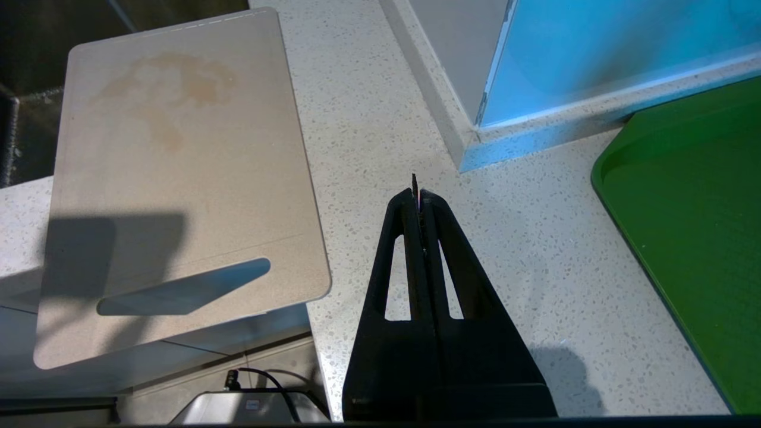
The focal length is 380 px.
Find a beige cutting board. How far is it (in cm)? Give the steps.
Pixel: (183, 203)
Endpoints: (51, 209), (305, 157)
Size in pixels = √((305 − 51)² + (209 − 157)²) = 259 px
Actual size ≈ 25.7 cm
Distance = focal length × actual size / size in pixels = 380 × 25.7 / 259 = 37.7 cm
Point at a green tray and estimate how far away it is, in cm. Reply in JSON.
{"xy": [678, 167], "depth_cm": 37.0}
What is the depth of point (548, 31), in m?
0.260
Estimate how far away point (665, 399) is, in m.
0.291
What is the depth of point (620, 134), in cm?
36.3
